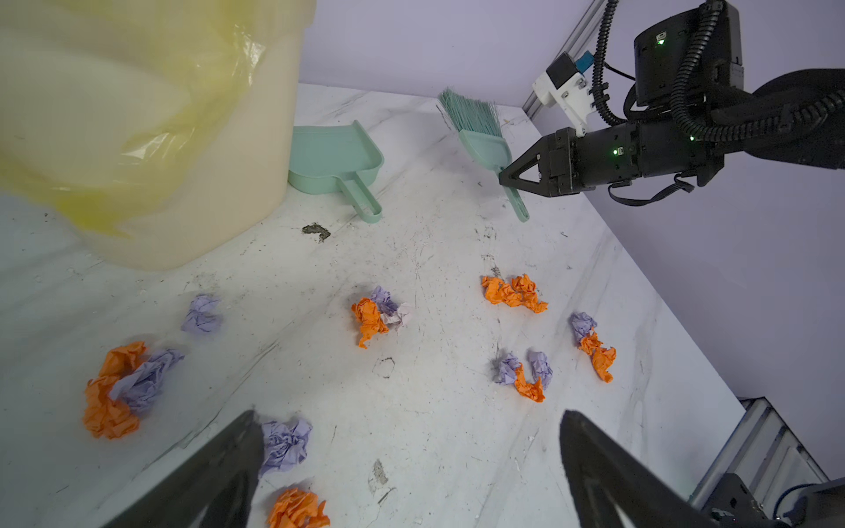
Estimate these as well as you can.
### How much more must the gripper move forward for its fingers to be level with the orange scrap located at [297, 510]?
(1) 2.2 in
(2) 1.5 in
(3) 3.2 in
(1) 2.2 in

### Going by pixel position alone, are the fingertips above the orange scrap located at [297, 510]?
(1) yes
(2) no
(1) yes

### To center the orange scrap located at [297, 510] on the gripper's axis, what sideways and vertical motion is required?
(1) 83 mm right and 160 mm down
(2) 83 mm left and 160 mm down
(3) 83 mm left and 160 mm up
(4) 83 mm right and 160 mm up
(2) 83 mm left and 160 mm down

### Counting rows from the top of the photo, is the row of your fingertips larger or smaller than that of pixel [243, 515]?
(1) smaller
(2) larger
(1) smaller

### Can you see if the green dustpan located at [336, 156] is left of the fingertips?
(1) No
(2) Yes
(2) Yes

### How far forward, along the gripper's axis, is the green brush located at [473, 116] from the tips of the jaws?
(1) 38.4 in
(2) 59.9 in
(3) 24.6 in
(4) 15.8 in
(4) 15.8 in

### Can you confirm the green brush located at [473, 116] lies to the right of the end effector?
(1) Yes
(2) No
(1) Yes

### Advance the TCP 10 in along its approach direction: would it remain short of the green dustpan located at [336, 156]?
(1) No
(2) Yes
(2) Yes

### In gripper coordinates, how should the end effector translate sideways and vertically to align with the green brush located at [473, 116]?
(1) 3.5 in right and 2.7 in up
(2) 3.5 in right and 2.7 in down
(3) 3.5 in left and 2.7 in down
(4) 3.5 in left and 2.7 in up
(1) 3.5 in right and 2.7 in up

